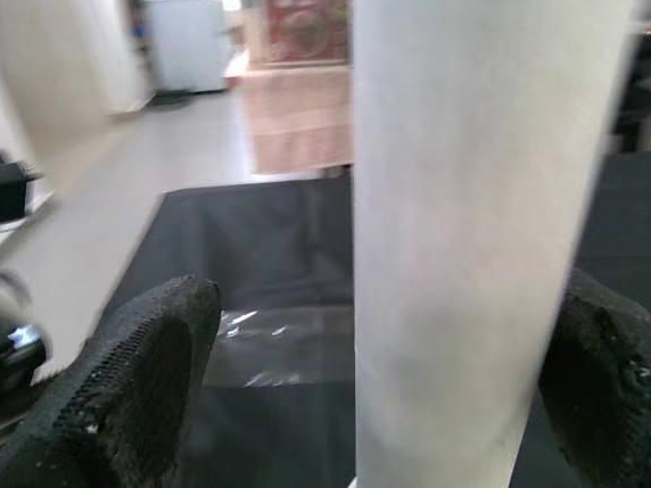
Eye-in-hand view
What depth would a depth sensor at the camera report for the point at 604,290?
~7.6 cm
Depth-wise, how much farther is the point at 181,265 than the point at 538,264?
~31.2 cm
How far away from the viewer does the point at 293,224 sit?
~41.9 cm
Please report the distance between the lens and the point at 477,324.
~6.4 cm
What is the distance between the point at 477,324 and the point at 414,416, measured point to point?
~2.2 cm
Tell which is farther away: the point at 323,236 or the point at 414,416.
The point at 323,236
